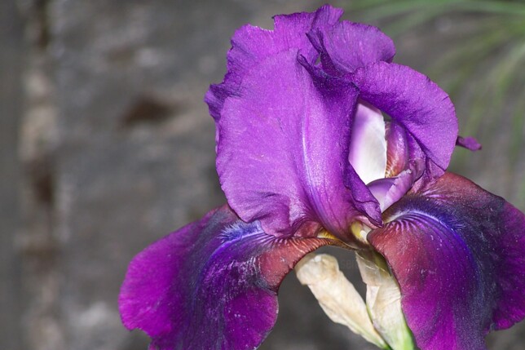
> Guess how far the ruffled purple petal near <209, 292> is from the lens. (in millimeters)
304
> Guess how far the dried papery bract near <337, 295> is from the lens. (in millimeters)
315
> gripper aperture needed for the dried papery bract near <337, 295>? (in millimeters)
11
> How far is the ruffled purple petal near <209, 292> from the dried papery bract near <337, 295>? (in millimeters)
37
